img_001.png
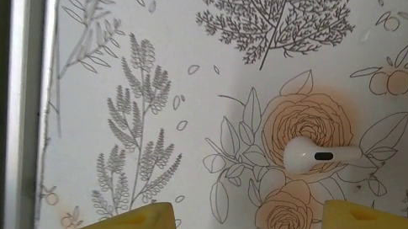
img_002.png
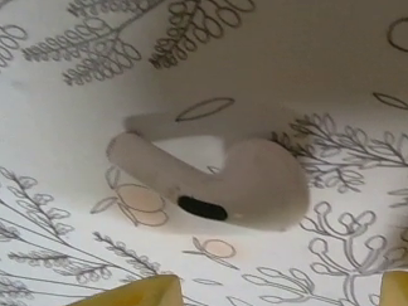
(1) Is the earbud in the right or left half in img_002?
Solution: Right.
